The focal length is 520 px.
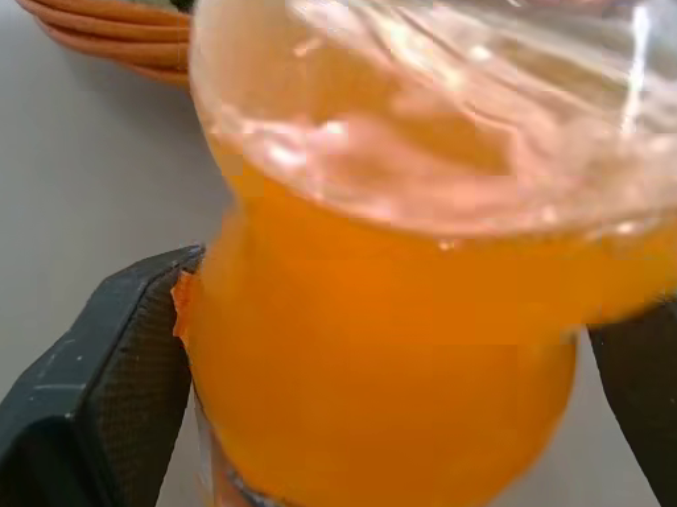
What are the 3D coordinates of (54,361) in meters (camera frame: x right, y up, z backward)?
(-0.034, -0.013, -0.063)

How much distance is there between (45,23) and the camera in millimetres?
156

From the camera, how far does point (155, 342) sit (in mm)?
70

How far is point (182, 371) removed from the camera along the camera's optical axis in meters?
0.078

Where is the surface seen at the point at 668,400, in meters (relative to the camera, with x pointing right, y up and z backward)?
(0.044, -0.020, -0.068)

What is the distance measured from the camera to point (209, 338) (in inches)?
2.73

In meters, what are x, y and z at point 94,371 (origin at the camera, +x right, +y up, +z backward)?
(-0.028, -0.014, -0.060)

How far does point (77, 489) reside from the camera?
0.060 meters

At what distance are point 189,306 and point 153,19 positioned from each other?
0.099 metres

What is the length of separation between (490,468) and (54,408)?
5.6 centimetres

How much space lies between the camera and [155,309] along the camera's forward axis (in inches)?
2.80

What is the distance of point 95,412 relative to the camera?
0.059 m

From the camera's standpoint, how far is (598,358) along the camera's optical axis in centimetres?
8.2

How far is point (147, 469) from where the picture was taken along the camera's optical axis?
70 mm
